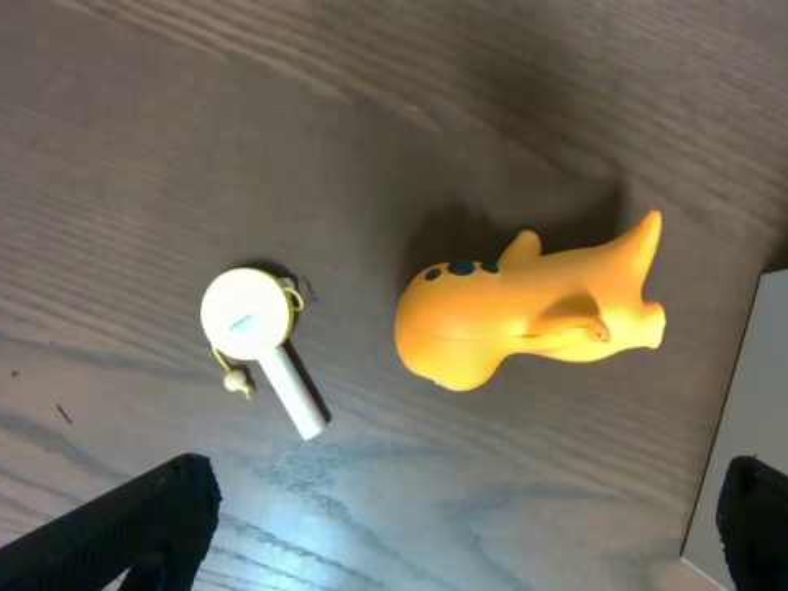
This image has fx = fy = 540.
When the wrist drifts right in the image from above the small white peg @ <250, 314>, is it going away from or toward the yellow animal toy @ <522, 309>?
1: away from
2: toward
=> 2: toward
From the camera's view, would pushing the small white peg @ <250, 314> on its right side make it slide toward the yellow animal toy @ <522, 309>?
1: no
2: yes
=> 1: no
